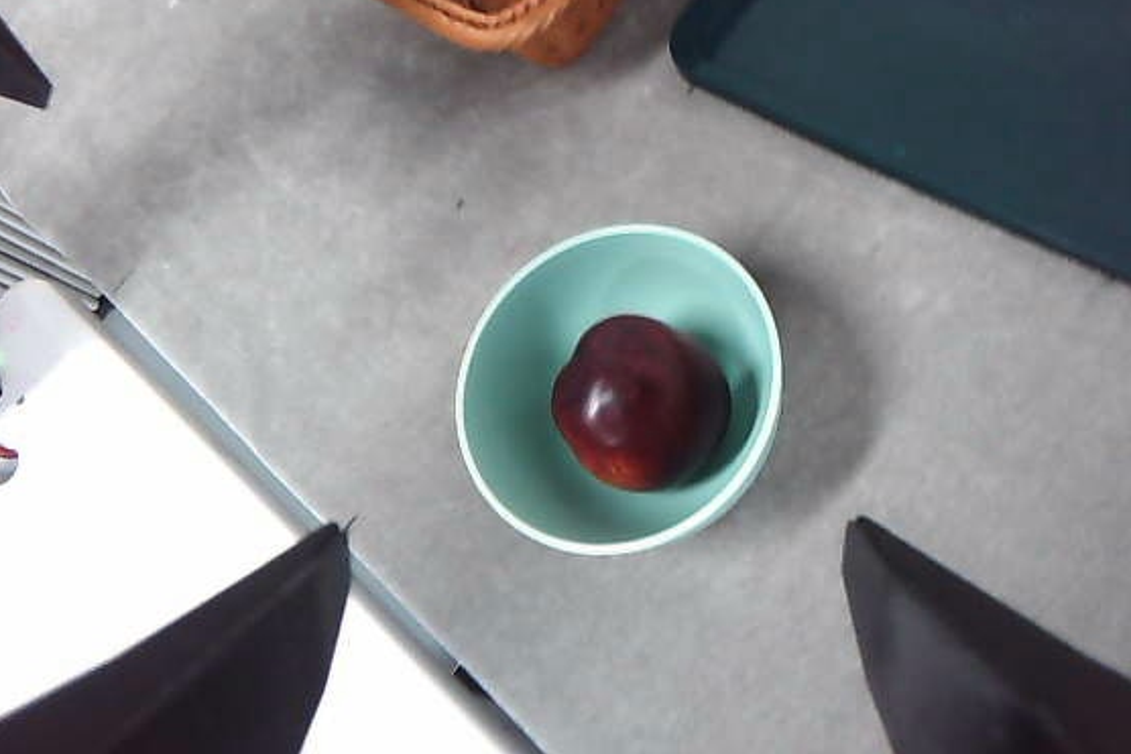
- Image-space vertical direction needed to move the plum onto the dark flat tray at x=987, y=47: up or down?
- up
- Considering only width, is the plum too wide to pass between fingers opened to 3 cm? Answer yes or no.
- yes
- Identify the direction, left or right, in which the dark flat tray at x=987, y=47 must move to be horizontally centred in the picture.
- left
- Left or right: which way does the dark flat tray at x=987, y=47 travel to reach the plum in this shot?
- left
- The bowl at x=509, y=435 stays where it is. Does the dark flat tray at x=987, y=47 need to be moved left or right to reach it?
- left
- If the robot picked up the bowl at x=509, y=435, which way would it have to carry it in the image to reach the dark flat tray at x=987, y=47, down or up?
- up
